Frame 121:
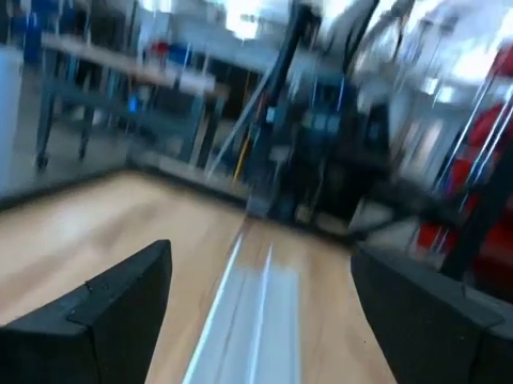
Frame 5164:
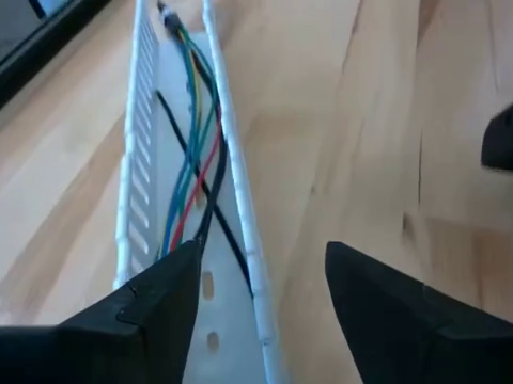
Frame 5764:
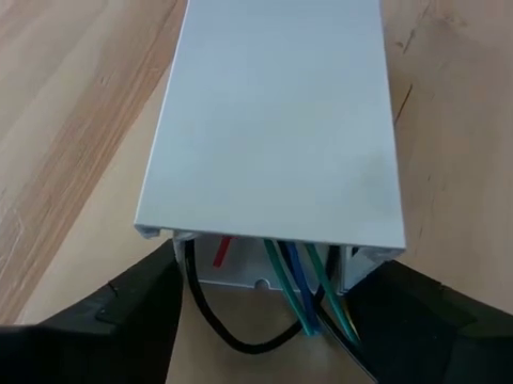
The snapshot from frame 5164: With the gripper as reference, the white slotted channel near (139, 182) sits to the left.
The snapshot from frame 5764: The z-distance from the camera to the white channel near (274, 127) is three inches.
